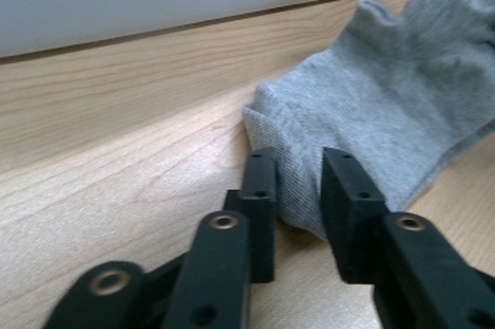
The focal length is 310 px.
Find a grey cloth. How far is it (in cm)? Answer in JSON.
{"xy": [396, 98], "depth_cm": 15.0}
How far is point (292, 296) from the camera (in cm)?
10.1
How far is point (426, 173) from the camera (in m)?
0.133
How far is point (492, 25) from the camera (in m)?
0.124
